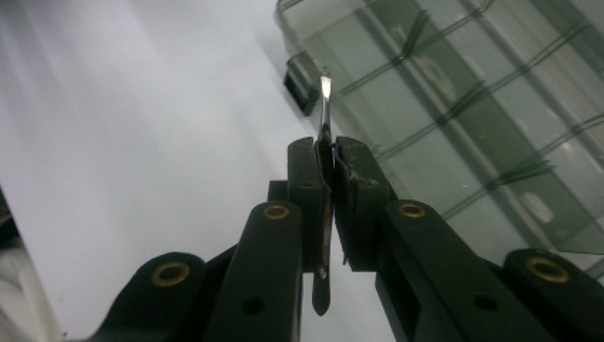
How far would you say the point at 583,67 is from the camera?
172 mm

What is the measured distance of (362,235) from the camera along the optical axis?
79mm

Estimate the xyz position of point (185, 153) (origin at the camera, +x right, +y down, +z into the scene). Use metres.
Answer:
(-0.072, -0.011, 0.194)

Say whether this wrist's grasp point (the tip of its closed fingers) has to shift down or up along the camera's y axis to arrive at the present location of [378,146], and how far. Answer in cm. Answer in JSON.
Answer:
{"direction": "up", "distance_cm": 2.2}

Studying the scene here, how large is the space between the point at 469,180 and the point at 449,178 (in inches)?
0.45

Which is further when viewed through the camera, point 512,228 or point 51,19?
point 51,19

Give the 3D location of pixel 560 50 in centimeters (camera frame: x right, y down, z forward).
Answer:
(14.9, -6.9, 17.7)

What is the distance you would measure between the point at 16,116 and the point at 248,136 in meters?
0.15

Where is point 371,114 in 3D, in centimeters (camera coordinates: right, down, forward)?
(4.3, -3.5, 19.3)

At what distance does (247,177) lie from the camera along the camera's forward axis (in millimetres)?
189

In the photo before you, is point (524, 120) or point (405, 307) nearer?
point (405, 307)

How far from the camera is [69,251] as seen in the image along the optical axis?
0.18m

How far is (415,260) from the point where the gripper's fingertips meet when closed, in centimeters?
5.7

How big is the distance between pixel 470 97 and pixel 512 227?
78 mm

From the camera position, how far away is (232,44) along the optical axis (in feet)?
0.68

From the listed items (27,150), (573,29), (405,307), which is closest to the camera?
(405,307)

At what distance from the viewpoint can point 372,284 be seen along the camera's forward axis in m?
0.17

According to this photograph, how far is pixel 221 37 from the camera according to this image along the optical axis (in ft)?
0.69

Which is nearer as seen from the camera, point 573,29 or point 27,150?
point 573,29

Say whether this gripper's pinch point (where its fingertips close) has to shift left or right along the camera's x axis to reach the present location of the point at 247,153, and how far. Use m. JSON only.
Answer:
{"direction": "left", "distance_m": 0.042}

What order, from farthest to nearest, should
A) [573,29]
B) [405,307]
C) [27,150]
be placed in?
[27,150]
[573,29]
[405,307]

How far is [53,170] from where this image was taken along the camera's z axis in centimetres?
19.5

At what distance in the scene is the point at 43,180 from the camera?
194 millimetres

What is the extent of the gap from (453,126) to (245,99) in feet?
0.43

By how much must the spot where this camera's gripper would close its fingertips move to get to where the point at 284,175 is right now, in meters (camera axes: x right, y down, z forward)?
(-0.019, -0.003, 0.076)

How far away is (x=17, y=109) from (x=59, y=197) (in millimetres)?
69
